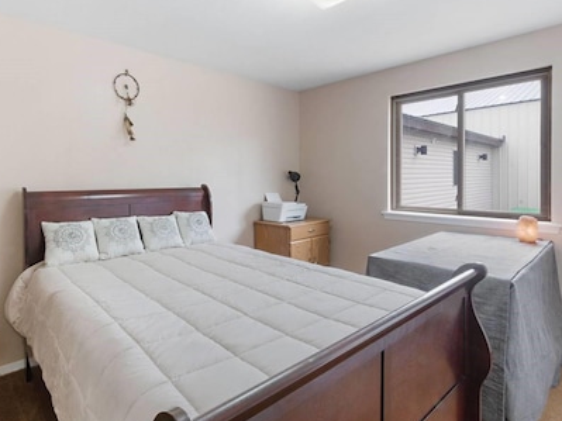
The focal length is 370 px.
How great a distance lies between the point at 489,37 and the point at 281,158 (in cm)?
238

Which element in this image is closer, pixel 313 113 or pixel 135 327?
pixel 135 327

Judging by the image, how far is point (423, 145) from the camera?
3541 mm

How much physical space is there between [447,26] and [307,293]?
7.07ft

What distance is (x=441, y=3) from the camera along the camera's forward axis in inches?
86.9

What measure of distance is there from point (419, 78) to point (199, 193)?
89.7 inches

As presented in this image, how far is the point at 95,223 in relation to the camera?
2.77 metres

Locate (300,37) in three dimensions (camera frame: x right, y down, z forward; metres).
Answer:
(0.17, -1.32, 2.82)

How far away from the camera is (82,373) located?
1240 millimetres

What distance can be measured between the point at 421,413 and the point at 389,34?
2526 mm

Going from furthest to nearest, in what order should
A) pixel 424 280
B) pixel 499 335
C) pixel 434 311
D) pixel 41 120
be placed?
1. pixel 41 120
2. pixel 424 280
3. pixel 499 335
4. pixel 434 311

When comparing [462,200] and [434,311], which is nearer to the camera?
[434,311]

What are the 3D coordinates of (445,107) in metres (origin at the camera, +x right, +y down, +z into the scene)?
(1.53, -0.95, 3.26)

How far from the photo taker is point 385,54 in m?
3.12

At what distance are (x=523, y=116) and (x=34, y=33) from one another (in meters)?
3.64

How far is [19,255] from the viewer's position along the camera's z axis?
269 cm

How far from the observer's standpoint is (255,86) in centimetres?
405

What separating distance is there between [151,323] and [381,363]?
0.86 meters

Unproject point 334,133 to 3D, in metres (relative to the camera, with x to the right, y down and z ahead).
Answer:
(0.62, -0.86, 4.05)

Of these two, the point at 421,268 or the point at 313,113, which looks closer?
the point at 421,268

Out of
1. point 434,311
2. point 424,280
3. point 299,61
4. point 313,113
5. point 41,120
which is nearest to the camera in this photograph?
point 434,311

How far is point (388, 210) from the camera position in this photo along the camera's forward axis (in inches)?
140

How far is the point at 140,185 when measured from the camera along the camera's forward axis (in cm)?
323
